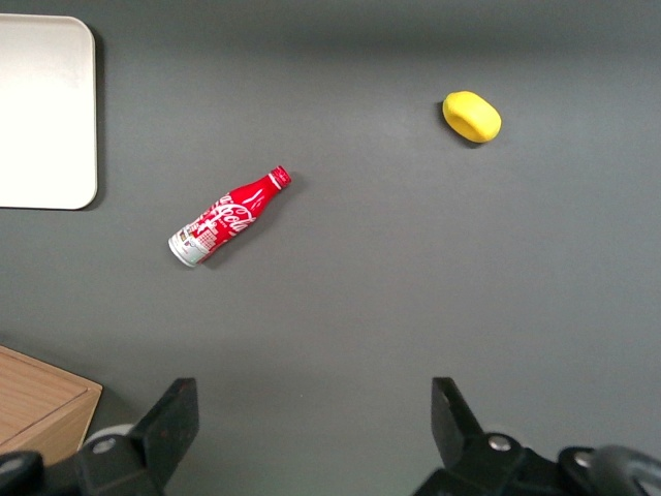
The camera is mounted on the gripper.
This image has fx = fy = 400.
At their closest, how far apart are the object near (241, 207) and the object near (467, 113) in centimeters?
23 cm.
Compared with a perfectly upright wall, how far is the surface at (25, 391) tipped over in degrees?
9°.
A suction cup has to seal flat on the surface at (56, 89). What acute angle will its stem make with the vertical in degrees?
0°.
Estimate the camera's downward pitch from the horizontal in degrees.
86°.
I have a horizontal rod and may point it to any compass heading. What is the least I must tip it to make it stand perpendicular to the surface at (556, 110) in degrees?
90°.
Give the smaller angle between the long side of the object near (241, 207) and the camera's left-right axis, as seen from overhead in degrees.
37°.
